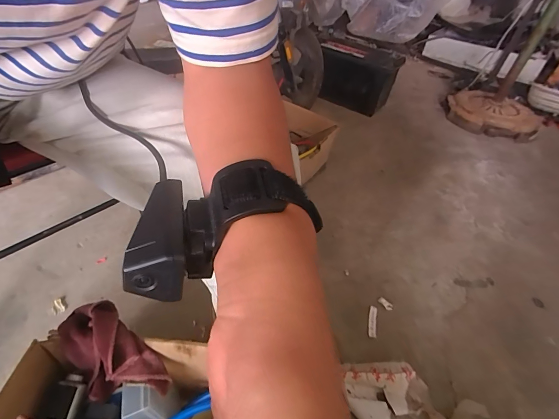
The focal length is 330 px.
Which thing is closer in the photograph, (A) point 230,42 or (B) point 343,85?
(A) point 230,42

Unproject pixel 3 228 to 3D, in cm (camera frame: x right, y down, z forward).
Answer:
(-66.0, 4.4, 71.7)

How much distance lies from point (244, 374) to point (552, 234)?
1.173m

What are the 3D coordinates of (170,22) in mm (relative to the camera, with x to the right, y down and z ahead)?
(-81, -138, 224)

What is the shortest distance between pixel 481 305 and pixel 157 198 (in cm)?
81.6

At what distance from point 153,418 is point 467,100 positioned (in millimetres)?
1629

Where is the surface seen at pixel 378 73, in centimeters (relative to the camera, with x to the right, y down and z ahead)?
(38.0, -53.8, 130.2)

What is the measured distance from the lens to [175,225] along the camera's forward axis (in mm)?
173

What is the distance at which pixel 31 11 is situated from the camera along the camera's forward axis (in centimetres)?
17.8

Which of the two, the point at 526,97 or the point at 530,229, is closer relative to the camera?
the point at 530,229

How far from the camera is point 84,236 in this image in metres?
0.749

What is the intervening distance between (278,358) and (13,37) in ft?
0.836

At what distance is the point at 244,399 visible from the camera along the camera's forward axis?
100 mm

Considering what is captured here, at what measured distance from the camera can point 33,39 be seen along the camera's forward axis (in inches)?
7.95

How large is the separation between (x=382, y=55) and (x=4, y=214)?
1354mm

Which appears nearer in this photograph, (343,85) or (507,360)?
(507,360)

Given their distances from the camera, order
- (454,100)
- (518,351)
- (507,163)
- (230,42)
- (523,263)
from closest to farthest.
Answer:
(230,42)
(518,351)
(523,263)
(507,163)
(454,100)

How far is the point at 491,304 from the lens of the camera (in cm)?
79.6

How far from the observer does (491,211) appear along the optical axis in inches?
40.48

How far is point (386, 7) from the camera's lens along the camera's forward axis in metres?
1.812

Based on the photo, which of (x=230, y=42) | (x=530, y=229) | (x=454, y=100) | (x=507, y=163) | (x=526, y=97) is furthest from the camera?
(x=526, y=97)

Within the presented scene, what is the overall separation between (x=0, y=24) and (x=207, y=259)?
194 mm

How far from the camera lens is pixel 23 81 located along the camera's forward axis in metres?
0.259
